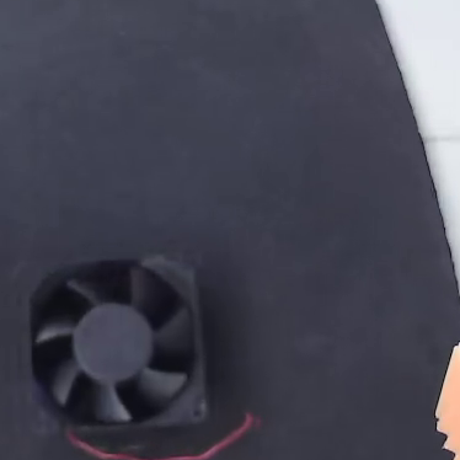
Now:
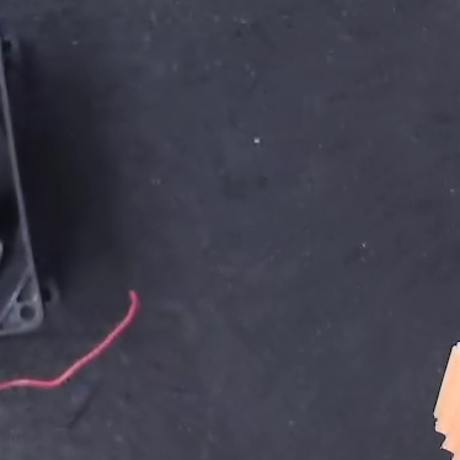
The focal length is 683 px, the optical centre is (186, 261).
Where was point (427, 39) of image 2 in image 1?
[415, 278]
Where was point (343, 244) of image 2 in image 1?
[363, 393]
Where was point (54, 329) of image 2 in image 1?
[201, 429]
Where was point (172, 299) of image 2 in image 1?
[268, 420]
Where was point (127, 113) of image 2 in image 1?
[249, 317]
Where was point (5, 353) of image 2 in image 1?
[168, 445]
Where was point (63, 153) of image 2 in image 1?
[212, 336]
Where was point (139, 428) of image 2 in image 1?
out of view
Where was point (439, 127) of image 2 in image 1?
[419, 328]
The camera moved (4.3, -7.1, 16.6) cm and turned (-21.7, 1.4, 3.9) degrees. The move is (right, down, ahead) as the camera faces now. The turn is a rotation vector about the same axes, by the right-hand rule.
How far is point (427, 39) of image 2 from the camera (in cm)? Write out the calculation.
Same point in image 1: (415, 278)
Lens distortion: too large to triangulate
Depth ≈ 21.4 cm
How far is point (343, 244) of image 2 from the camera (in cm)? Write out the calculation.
Same point in image 1: (363, 393)
Lens distortion: too large to triangulate
Depth ≈ 21.9 cm
